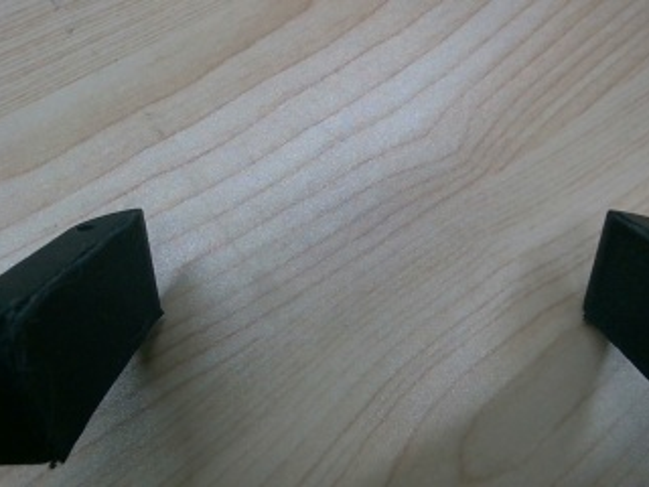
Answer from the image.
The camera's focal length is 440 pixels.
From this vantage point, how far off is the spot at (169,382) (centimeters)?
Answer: Its depth is about 9.5 cm.
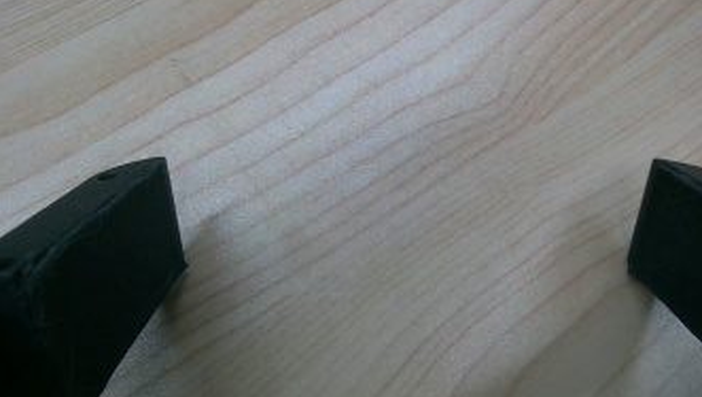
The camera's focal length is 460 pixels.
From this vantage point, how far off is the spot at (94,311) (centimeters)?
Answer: Its depth is about 6.7 cm.
